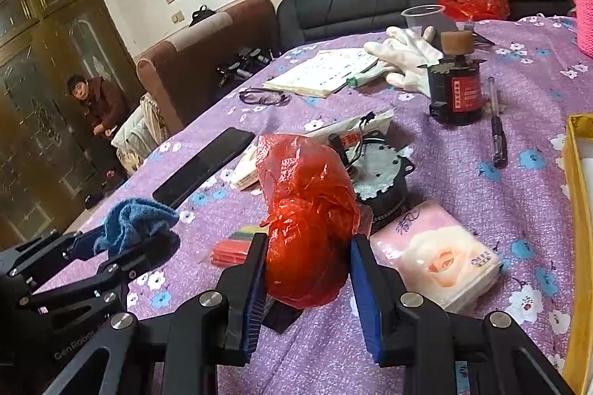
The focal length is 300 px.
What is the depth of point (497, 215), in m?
0.18
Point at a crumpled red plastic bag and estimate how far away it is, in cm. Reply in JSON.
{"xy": [311, 217], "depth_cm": 11.0}
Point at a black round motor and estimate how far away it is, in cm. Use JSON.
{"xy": [382, 183], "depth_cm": 19.4}
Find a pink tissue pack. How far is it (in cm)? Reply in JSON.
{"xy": [439, 266], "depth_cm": 15.7}
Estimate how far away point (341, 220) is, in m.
0.12
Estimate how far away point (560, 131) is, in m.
0.22
